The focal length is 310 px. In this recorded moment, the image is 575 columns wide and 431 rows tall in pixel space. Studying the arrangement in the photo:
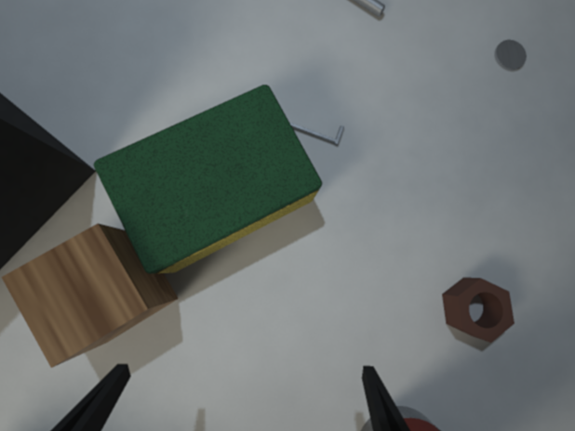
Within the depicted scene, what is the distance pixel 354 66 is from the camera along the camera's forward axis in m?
0.213

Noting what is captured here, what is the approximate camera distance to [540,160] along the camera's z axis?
0.208 meters

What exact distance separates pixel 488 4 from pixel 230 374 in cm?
31.0

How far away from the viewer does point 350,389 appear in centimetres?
17.7

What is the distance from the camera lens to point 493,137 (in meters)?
0.209

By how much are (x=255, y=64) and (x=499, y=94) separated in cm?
17.1

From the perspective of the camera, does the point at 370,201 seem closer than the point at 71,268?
No

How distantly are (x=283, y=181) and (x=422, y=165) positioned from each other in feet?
0.341

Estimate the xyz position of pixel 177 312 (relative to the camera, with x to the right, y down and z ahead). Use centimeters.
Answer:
(-6.5, 5.8, 18.0)

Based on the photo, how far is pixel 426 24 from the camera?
221 mm

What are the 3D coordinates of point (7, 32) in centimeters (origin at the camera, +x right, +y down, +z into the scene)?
(-17.7, -11.5, 20.5)

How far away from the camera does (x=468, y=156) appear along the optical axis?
206 mm

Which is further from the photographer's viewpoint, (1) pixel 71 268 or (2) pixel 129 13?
(2) pixel 129 13

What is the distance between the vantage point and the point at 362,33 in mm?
217

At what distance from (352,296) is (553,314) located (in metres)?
0.132

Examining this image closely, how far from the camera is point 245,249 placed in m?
0.188
